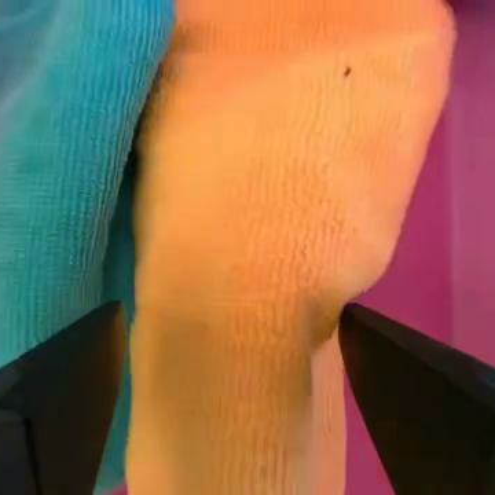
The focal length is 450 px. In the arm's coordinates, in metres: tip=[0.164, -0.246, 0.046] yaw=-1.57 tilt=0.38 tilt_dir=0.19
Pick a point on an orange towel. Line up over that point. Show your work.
Orange towel: pixel (300, 96)
Spot straight below the gripper: (240, 326)
Gap right in the image ≈ 0.015 m
Gap up in the image ≈ 0.056 m
Image right, in the arm's axes = (cos(yaw), sin(yaw)) = (cos(-1.57), sin(-1.57)) = (0.001, -1.000)
Image up, in the arm's axes = (-sin(yaw), cos(yaw)) = (1.000, 0.001)
Move = gap right × image right + gap up × image up = 0.015 × (0.001, -1.000) + 0.056 × (1.000, 0.001) = (0.056, -0.015) m
Goal = tip + move = (0.164, -0.246) + (0.056, -0.015) = (0.220, -0.261) m
Distance to move = √(0.056² + (-0.015)²) = 0.058 m
Lined up to begin with (within 0.02 m)? 0.058 ≥ 0.02, so no
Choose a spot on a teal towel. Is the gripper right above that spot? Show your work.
Teal towel: pixel (70, 50)
Spot straight below the gripper: (240, 326)
Gap right in the image ≈ -0.041 m
Gap up in the image ≈ 0.067 m
Image right, in the arm's axes = (cos(yaw), sin(yaw)) = (cos(-1.57), sin(-1.57)) = (0.001, -1.000)
Image up, in the arm's axes = (-sin(yaw), cos(yaw)) = (1.000, 0.001)
Move = gap right × image right + gap up × image up = -0.041 × (0.001, -1.000) + 0.067 × (1.000, 0.001) = (0.067, 0.041) m
Goal = tip + move = (0.164, -0.246) + (0.067, 0.041) = (0.231, -0.205) m
Distance to move = √(0.067² + 0.041²) = 0.079 m
Lined up (within 0.02 m)? 0.079 ≥ 0.02, so no
